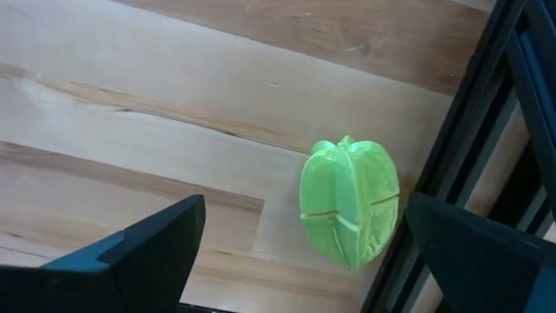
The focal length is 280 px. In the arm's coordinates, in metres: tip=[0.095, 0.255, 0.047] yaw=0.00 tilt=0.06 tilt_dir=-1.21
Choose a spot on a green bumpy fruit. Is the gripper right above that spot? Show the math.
Green bumpy fruit: at (350, 185)
Where the gripper would land: (297, 148)
Error right in the picture ≈ 0.023 m
Error up in the picture ≈ -0.004 m
Picture right, in the arm's axes = (cos(yaw), sin(yaw)) = (cos(0.00), sin(0.00)) = (1.000, 0.000)
Picture up, in the arm's axes = (-sin(yaw), cos(yaw)) = (0.000, 1.000)
Move = error right × picture right + error up × picture up = 0.023 × (1.000, 0.000) + (-0.004) × (0.000, 1.000) = (0.023, -0.004) m
Target = tip + move = (0.095, 0.255) + (0.023, -0.004) = (0.118, 0.251) m
Distance to move = √(0.023² + (-0.004)²) = 0.023 m
Lined up (within 0.02 m)? 0.023 ≥ 0.02, so no
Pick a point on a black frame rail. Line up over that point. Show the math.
Black frame rail: at (510, 75)
Where the gripper would land: (297, 148)
Error right in the picture ≈ 0.100 m
Error up in the picture ≈ 0.044 m
Picture right, in the arm's axes = (cos(yaw), sin(yaw)) = (cos(0.00), sin(0.00)) = (1.000, 0.000)
Picture up, in the arm's axes = (-sin(yaw), cos(yaw)) = (0.000, 1.000)
Move = error right × picture right + error up × picture up = 0.100 × (1.000, 0.000) + 0.044 × (0.000, 1.000) = (0.100, 0.044) m
Target = tip + move = (0.095, 0.255) + (0.100, 0.044) = (0.195, 0.299) m
Distance to move = √(0.100² + 0.044²) = 0.109 m
Lined up before moving (within 0.02 m)? 0.109 ≥ 0.02, so no
